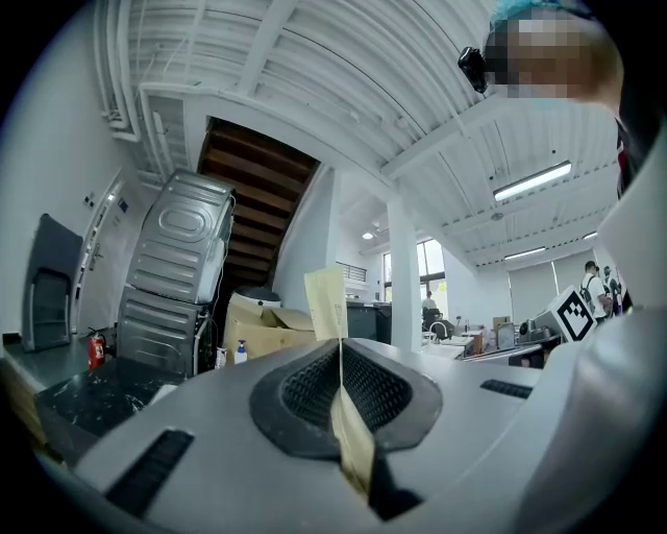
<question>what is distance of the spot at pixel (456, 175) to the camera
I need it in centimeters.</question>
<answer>Roughly 162.0 centimeters.</answer>
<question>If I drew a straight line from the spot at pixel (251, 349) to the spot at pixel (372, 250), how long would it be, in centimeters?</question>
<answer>Roughly 511.5 centimeters.</answer>
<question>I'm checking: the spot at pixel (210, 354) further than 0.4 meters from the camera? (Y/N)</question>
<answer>Y</answer>
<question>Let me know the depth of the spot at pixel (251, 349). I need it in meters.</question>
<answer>0.624 meters, roughly.</answer>
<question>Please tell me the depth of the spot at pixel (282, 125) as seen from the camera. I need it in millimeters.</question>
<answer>1061 millimeters.</answer>
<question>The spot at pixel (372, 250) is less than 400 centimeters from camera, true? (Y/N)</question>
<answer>N</answer>
